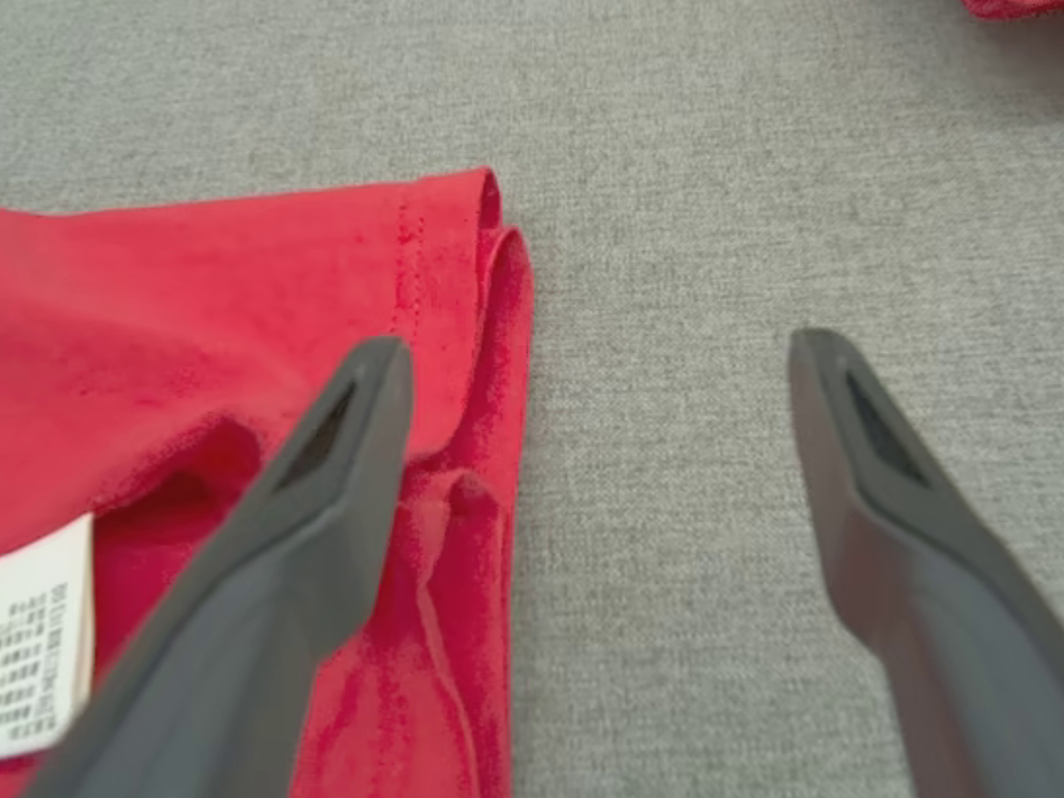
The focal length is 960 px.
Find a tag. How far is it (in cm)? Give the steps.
Location: (20, 639)
Edges: (2, 760), (61, 529)
Size in pixels = sqrt((61 - 2)^2 + (760 - 529)^2) = 238 px
True size ≈ 3.5 cm
Depth = focal length * true size / size in pixels = 960 * 3.5 / 238 = 14.1 cm
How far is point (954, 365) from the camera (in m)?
0.176
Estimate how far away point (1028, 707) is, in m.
0.064
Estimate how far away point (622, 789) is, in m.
0.140
